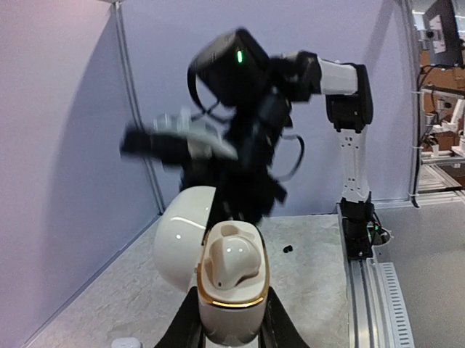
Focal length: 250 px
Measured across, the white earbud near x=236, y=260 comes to 0.014 m.
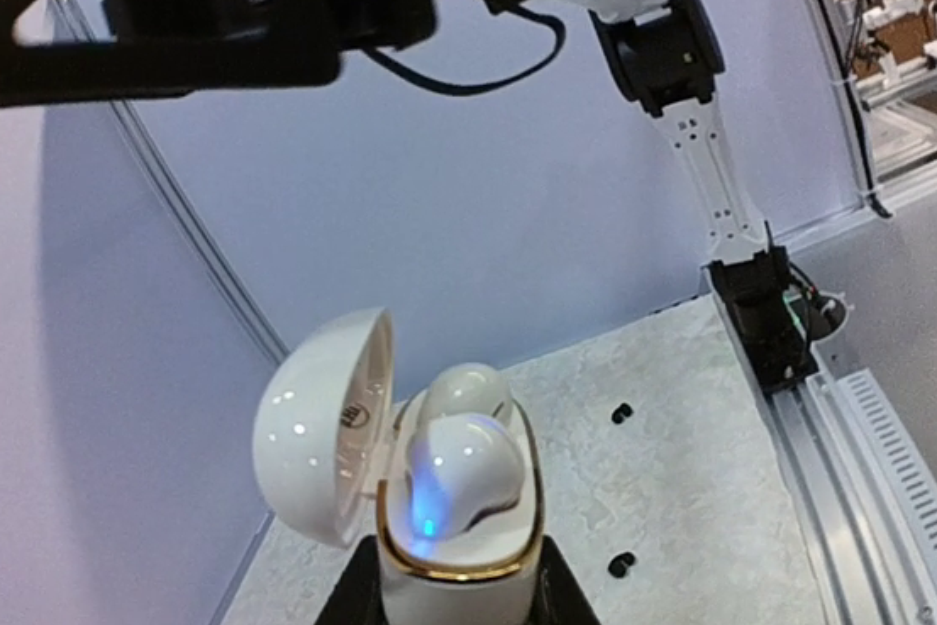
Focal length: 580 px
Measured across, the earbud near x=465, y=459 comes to 0.014 m.
